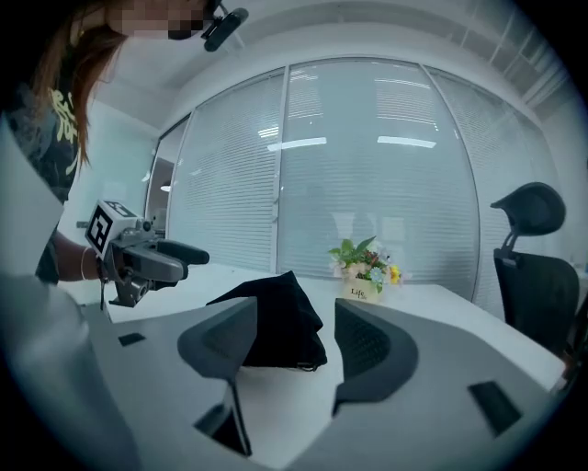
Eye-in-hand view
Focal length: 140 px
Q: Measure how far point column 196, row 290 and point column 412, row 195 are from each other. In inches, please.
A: 38in
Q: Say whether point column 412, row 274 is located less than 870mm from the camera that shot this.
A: yep
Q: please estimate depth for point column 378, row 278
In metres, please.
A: 0.33m
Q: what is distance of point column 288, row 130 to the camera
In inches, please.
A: 27in
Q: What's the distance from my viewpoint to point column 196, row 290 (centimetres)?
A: 39cm
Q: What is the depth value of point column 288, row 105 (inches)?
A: 28in
